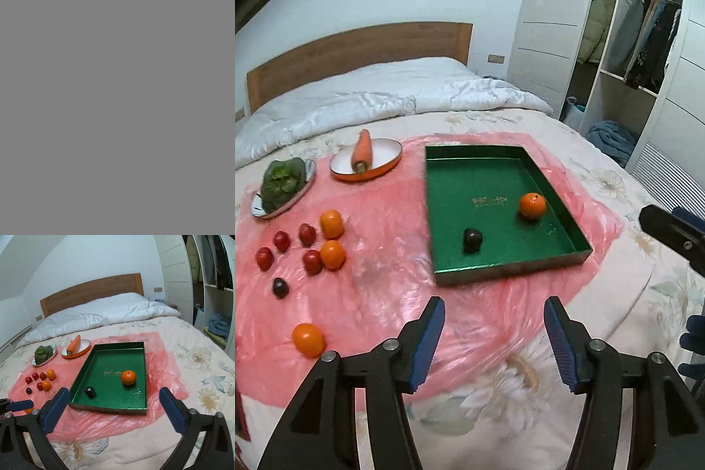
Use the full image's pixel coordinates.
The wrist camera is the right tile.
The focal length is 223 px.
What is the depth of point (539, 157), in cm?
49.5
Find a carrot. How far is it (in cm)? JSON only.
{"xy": [362, 150], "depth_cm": 37.1}
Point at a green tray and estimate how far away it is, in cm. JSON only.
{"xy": [567, 221], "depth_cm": 35.0}
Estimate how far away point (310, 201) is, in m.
0.32
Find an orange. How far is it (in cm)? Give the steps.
Position in the image: (532, 205)
Endpoints: (533, 193), (533, 221)
Apparent span = 221 − 193 = 28 px
True span ≈ 4.5 cm
Depth = focal length × true span ÷ apparent span = 223 × 4.5 ÷ 28 = 35.8 cm
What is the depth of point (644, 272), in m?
0.33
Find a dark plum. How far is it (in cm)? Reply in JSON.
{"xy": [472, 239], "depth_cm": 29.1}
